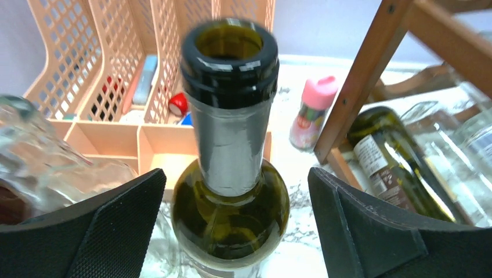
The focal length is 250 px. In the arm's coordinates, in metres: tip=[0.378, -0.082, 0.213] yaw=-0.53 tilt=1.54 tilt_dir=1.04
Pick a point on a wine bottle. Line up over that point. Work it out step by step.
Wine bottle: pixel (230, 211)
Going straight down, the gripper lands at: (231, 258)
Error right in the picture ~ -0.002 m
Error up in the picture ~ -0.028 m (measured in the arm's xy plane; from this camera angle, the point appears above the landing spot)
Picture right, in the arm's axes = (cos(yaw), sin(yaw)) = (cos(-0.53), sin(-0.53)) = (0.863, -0.506)
Picture up, in the arm's axes = (-sin(yaw), cos(yaw)) = (0.506, 0.863)
Move = error right * picture right + error up * picture up = -0.002 * (0.863, -0.506) + (-0.028) * (0.506, 0.863) = (-0.016, -0.023) m
New position = tip + move = (0.378, -0.082) + (-0.016, -0.023) = (0.362, -0.105) m
Length of the move = sqrt((-0.016)**2 + (-0.023)**2) = 0.028 m
Lined up before moving (within 0.02 m)? 0.028 >= 0.02, so no
